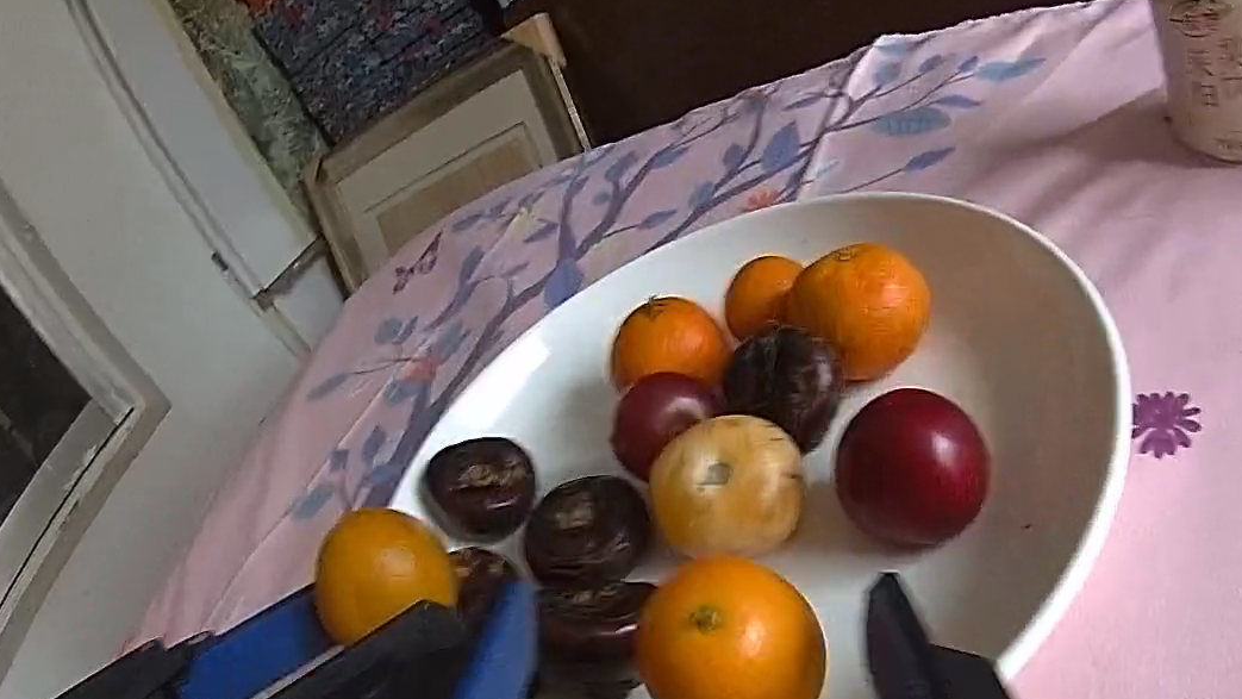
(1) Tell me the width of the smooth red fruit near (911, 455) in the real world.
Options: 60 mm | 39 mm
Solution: 39 mm
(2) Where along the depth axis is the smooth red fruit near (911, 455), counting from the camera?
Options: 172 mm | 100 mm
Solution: 172 mm
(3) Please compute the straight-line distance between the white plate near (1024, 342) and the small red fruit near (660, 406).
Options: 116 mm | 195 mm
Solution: 116 mm
